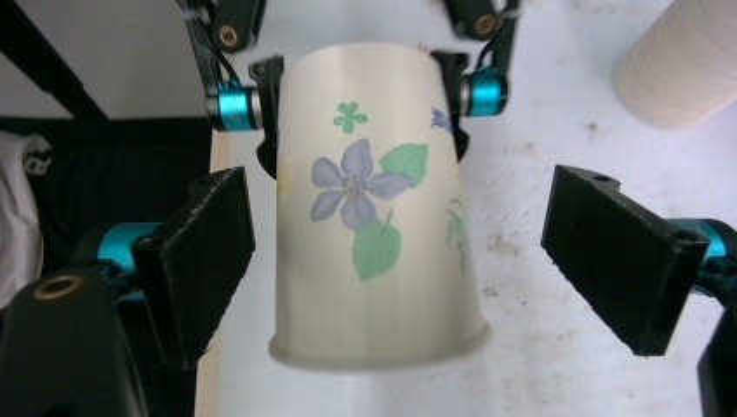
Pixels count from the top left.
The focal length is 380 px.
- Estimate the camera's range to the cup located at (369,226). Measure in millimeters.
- 88 mm
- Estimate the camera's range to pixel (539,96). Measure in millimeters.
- 276 mm
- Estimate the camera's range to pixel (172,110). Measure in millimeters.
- 887 mm
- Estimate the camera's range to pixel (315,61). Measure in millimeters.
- 93 mm
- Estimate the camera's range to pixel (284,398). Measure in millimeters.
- 208 mm
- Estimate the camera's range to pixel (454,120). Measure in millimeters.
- 131 mm
